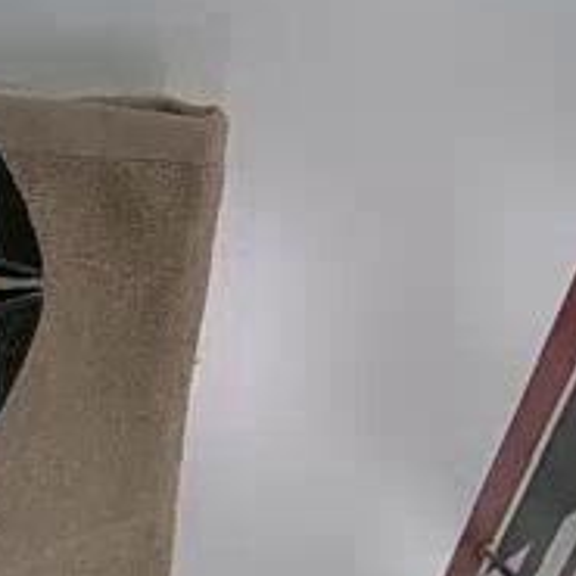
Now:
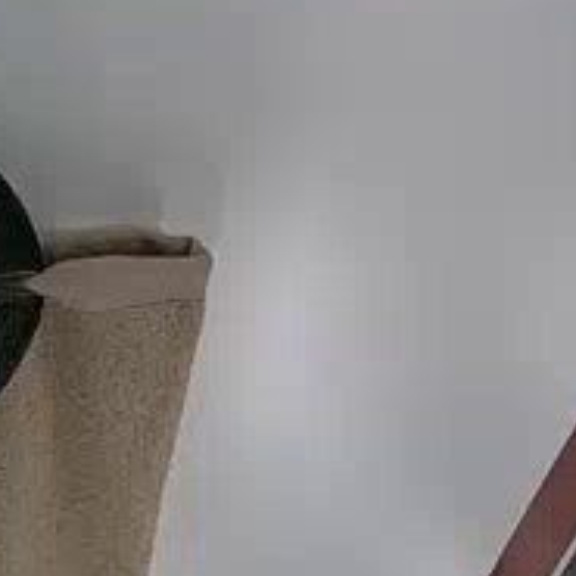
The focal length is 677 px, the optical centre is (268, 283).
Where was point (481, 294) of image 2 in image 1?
[468, 206]
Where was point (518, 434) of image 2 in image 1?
[502, 344]
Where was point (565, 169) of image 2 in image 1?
[534, 80]
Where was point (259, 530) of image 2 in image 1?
[287, 456]
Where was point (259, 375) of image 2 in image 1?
[284, 297]
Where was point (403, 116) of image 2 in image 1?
[399, 32]
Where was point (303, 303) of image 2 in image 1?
[320, 222]
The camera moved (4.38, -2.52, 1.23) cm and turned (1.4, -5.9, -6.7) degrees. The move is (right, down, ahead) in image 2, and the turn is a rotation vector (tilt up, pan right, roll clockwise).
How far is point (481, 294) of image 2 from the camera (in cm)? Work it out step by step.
Same point in image 1: (468, 206)
Lens distortion: small
With the camera's turn undone = (468, 206) rotated by (-1.4, 5.9, 6.7) degrees = (553, 249)
Shift in x = 553 − 481 = 72 px
Pixels from centre = 553 − 268 = 285 px
Depth = (focal length × move right − pixels from centre × move ahead) ÷ shift = (677 × 4.38 − 285 × 1.23) ÷ 72 = (2965.26 − 350.55) ÷ 72 = 2614.71 ÷ 72 = 36.3 cm
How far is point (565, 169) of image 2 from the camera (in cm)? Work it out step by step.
Same point in image 1: (534, 80)
Lens distortion: small
With the camera's turn undone = (534, 80) rotated by (-1.4, 5.9, 6.7) degrees = (638, 126)
Shift in x = 638 − 565 = 73 px
Pixels from centre = 638 − 268 = 370 px
Depth = (focal length × move right − pixels from centre × move ahead) ÷ shift = (677 × 4.38 − 370 × 1.23) ÷ 73 = (2965.26 − 455.1) ÷ 73 = 2510.16 ÷ 73 = 34.4 cm
